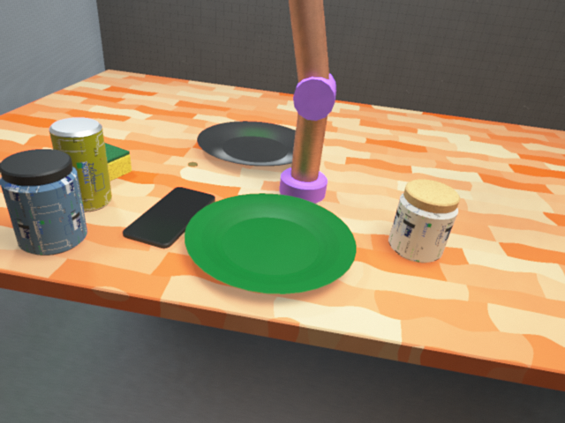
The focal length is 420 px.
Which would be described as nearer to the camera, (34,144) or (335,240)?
(335,240)

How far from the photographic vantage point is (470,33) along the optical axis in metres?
1.074

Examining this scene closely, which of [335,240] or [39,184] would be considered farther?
[335,240]

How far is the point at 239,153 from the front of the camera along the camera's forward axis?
2.687ft

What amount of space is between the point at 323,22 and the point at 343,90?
0.650 m

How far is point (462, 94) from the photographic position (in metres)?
1.154

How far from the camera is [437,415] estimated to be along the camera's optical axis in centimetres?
129.3

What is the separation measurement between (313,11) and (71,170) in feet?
1.204

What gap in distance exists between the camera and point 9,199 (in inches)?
18.54

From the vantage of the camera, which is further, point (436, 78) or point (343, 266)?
point (436, 78)

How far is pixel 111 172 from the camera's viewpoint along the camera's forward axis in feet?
2.233

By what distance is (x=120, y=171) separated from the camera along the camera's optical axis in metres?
0.697

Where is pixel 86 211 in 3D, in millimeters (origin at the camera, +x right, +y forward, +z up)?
(-282, 599, 1)

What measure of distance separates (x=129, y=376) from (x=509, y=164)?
1.230m

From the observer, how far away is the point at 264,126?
0.928 metres

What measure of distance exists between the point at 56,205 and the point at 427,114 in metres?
1.009

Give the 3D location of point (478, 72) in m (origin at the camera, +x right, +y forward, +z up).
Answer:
(0.527, 1.119, 0.375)

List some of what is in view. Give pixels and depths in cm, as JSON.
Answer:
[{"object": "plate", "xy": [270, 243], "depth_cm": 57.3}, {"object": "jar", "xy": [43, 201], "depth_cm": 47.2}, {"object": "phone", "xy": [168, 218], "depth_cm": 59.6}]
